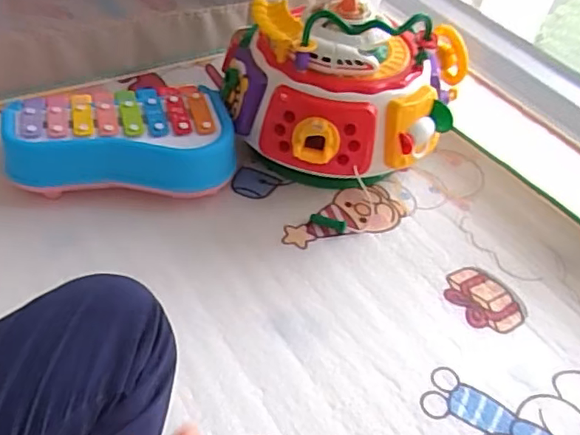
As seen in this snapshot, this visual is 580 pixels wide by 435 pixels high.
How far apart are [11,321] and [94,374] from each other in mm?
93

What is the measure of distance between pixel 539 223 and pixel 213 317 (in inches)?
19.77

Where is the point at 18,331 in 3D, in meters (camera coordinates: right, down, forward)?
(-0.212, 0.089, 0.430)

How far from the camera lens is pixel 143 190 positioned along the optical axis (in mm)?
772

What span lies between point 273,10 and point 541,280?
53.3 cm

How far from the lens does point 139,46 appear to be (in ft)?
3.17

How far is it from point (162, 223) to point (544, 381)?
20.43 inches

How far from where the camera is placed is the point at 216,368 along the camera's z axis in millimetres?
623

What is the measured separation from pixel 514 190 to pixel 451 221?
12.6cm

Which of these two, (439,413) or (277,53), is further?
(277,53)

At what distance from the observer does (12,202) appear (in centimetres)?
75.4

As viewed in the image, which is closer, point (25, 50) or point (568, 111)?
point (25, 50)

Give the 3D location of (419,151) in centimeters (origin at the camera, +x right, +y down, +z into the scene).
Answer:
(18.7, -9.7, 81.9)

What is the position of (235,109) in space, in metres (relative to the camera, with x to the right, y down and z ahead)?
(-0.081, -0.160, 0.827)

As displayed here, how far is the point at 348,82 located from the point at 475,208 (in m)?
0.28

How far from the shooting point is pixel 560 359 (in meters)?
0.69

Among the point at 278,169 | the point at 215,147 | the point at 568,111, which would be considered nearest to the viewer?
the point at 215,147

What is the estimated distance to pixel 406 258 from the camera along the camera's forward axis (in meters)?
0.79

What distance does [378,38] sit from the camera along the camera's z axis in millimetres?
792

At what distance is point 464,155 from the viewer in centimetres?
94.9

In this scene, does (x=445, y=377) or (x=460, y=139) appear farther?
(x=460, y=139)

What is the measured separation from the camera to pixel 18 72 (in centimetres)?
93.7

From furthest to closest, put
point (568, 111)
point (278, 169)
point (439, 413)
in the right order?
point (568, 111), point (278, 169), point (439, 413)
